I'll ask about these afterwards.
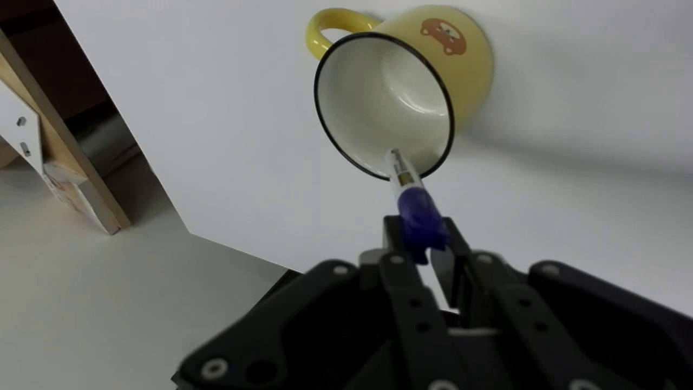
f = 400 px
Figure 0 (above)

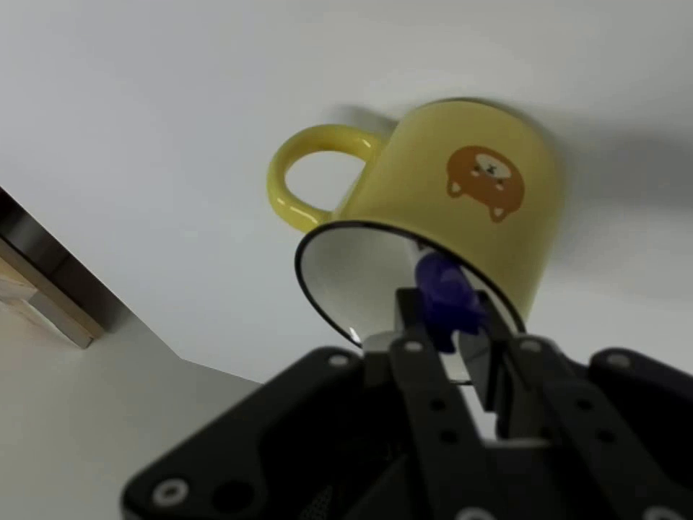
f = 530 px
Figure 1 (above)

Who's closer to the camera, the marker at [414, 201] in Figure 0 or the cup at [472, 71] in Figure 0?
the marker

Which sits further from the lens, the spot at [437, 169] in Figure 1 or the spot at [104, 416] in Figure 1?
the spot at [104, 416] in Figure 1

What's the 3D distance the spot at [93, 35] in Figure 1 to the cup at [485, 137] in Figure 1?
9.4 inches

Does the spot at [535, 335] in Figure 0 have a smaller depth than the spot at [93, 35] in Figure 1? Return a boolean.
true

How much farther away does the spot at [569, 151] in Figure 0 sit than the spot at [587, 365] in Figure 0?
8.1 inches

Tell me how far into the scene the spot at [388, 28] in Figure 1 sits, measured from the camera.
8.5 inches

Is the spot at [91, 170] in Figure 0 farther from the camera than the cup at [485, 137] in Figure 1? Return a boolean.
true

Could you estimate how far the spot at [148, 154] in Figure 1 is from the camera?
15.1 inches

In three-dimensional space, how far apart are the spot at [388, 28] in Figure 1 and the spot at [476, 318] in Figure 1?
5.2 inches

